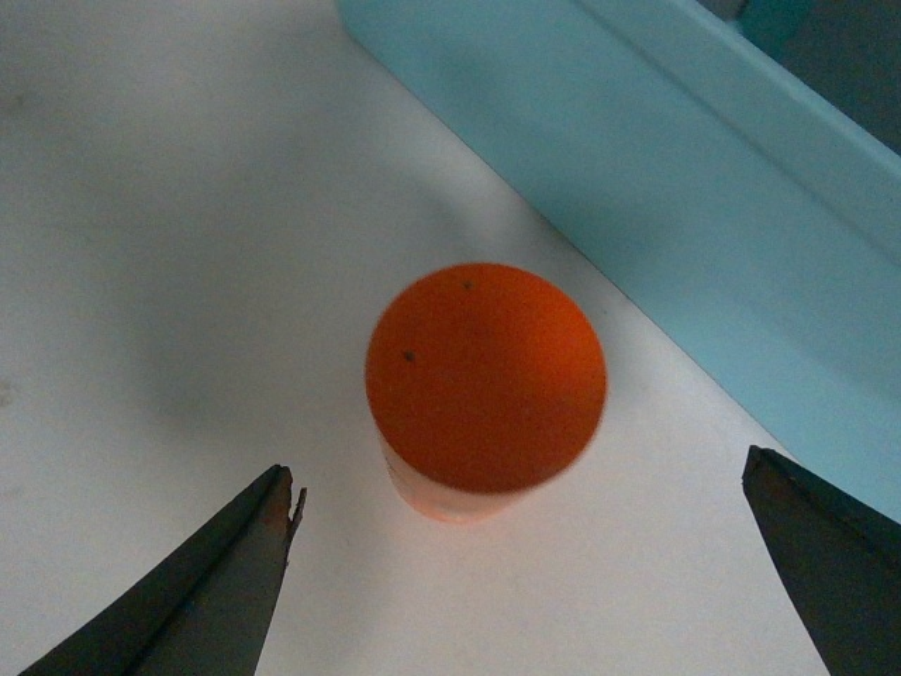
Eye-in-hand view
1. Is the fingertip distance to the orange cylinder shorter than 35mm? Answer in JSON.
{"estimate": true}
